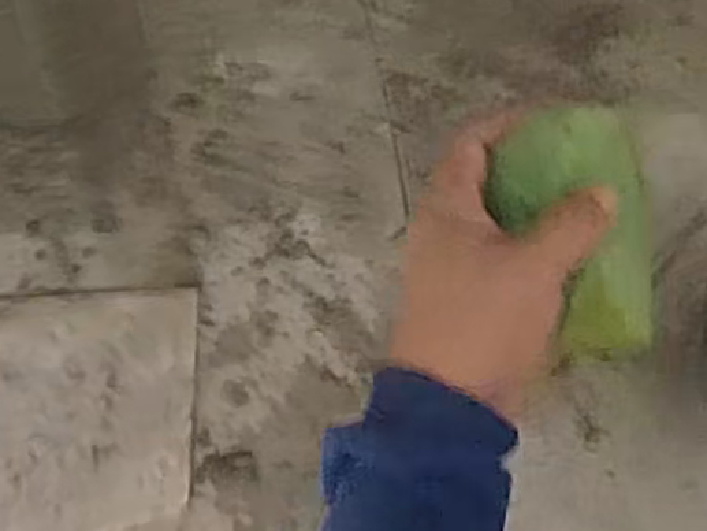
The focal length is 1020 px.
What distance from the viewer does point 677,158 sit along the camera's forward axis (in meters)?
0.599

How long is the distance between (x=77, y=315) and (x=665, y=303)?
348 mm

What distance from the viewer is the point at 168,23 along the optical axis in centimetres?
73.2

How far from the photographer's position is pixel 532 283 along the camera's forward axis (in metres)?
0.390

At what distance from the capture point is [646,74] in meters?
0.685

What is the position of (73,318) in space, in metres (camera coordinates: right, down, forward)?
(-0.163, 0.031, 0.617)

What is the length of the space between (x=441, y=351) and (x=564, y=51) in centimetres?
37.6

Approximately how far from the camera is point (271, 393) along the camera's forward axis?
0.725m

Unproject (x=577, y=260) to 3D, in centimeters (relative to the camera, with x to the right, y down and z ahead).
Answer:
(8.7, -0.2, 39.3)

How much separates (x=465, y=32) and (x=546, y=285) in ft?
1.160

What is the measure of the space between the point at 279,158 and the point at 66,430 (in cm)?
23.3

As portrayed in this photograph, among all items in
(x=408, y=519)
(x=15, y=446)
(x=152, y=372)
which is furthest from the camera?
(x=152, y=372)

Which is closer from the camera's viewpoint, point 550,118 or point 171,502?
point 550,118

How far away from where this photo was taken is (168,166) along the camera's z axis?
73.5cm

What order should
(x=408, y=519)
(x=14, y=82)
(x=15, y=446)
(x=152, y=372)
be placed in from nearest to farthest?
(x=408, y=519), (x=15, y=446), (x=152, y=372), (x=14, y=82)

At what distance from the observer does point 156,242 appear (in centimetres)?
73.9

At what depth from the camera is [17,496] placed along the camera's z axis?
0.585m

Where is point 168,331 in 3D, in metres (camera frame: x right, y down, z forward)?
(-0.123, 0.044, 0.700)

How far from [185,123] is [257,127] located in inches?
2.02

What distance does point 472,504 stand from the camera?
39.0 centimetres

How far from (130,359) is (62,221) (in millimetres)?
140

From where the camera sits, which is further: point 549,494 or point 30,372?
point 549,494

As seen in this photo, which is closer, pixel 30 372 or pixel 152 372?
pixel 30 372
